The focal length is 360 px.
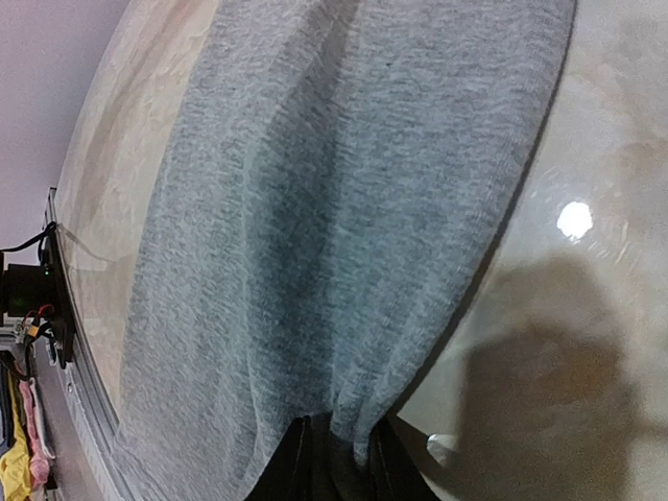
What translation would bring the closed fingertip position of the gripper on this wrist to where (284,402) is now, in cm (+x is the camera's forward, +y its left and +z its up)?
(1.5, 1.8, 0.3)

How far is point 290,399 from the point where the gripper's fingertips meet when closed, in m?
0.02

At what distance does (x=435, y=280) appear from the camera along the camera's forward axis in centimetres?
9.0

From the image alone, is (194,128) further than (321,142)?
Yes

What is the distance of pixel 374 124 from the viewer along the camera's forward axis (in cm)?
10.6

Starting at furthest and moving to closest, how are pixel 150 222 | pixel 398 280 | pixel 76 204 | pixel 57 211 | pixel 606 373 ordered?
pixel 57 211
pixel 76 204
pixel 150 222
pixel 398 280
pixel 606 373

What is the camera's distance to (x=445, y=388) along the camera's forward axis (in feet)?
0.28

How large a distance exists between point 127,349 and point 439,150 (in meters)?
0.21

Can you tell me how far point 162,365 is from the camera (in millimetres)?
165

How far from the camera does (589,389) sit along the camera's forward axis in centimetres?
6.4

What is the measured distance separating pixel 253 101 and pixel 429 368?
11.9cm

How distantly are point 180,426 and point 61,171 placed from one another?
0.51 meters

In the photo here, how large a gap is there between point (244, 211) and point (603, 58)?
123 millimetres

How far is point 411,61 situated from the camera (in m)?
0.10

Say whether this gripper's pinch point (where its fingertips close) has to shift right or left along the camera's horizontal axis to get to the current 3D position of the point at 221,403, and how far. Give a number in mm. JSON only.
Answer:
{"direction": "left", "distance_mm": 48}

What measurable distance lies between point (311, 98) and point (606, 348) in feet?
0.38

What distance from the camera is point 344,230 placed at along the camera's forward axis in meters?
0.11

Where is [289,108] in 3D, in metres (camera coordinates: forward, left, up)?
(0.118, 0.016, 0.050)

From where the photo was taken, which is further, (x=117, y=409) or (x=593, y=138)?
(x=117, y=409)

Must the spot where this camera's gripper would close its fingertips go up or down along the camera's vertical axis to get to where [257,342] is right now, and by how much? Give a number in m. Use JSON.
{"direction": "up", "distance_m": 0.022}

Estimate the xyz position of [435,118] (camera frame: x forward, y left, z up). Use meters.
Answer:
(0.095, -0.029, 0.037)

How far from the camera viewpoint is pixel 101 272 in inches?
9.32

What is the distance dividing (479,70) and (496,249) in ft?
0.17

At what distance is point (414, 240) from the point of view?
9.4 centimetres

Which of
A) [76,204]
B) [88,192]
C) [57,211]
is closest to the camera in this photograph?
[88,192]

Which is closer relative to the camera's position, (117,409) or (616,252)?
(616,252)

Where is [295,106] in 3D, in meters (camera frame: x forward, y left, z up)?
(0.117, 0.014, 0.050)
